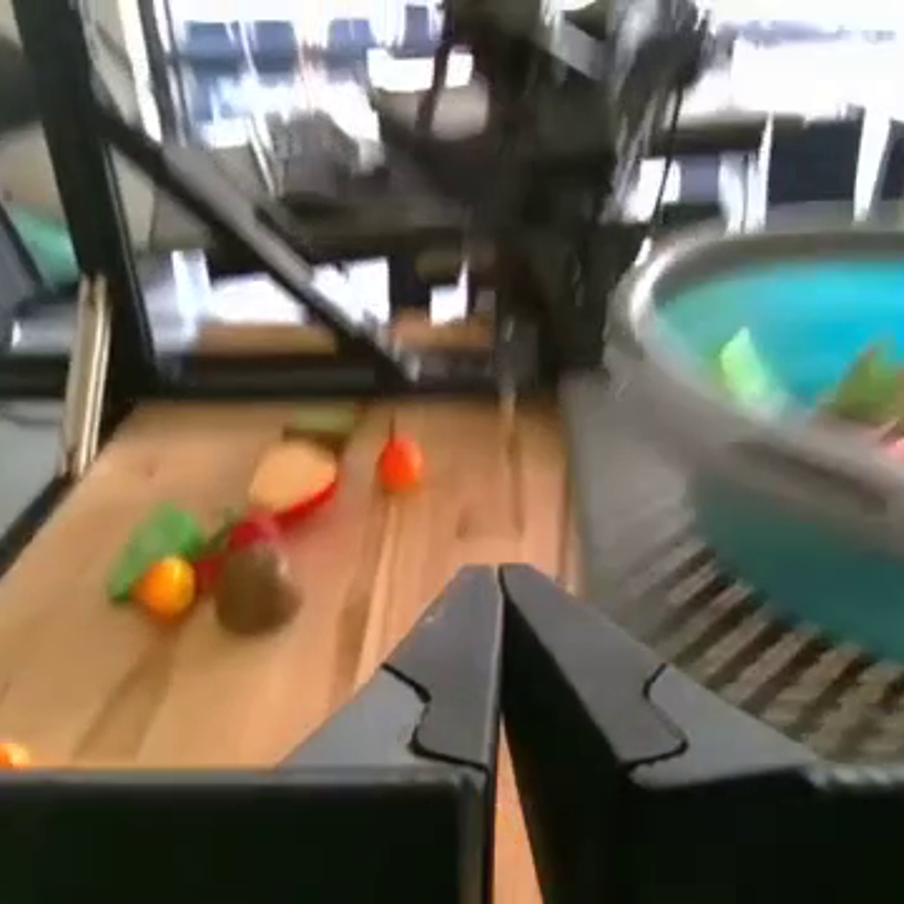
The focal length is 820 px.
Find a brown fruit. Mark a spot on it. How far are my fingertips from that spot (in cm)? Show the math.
Where the fingertips would meet: at (510, 591), depth ≈ 10.9 cm
Brown fruit: at (254, 593), depth ≈ 43.9 cm
Ahead = object depth - fingertip depth = 43.9 - 10.9 = 33.0 cm
Right of the fingertips ≈ -10.5 cm
Down from the fingertips ≈ 5.8 cm
Total distance = √(ahead² + right² + down²) = √(33.0² + (-10.5)² + 5.8²) = 35.1 cm
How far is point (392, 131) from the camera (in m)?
1.117
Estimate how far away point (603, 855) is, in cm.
6.4
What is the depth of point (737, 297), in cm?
29.7
